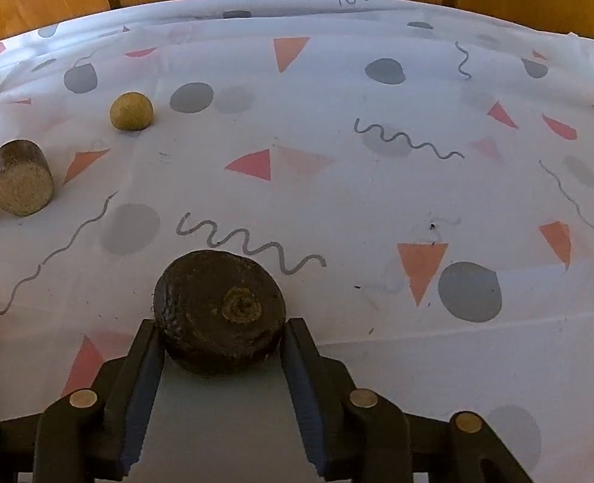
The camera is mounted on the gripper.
Let me know the depth of the point at x=143, y=51. Report lengths in cm. Round it. Leave out the unit.
Answer:
22
Let me know the depth of the point at x=241, y=272. Report lengths in cm. Round it. Leave out the unit.
Answer:
12
Let me know the depth of the point at x=425, y=405. Report lengths in cm. Round it. Leave out the unit.
Answer:
11
Let me know the depth of the point at x=461, y=236. Report lengths in cm. Round it. Leave out the unit.
Answer:
16
Let me know the depth of the point at x=286, y=12. Report lengths in cm. Round it. Leave out the unit.
Answer:
33
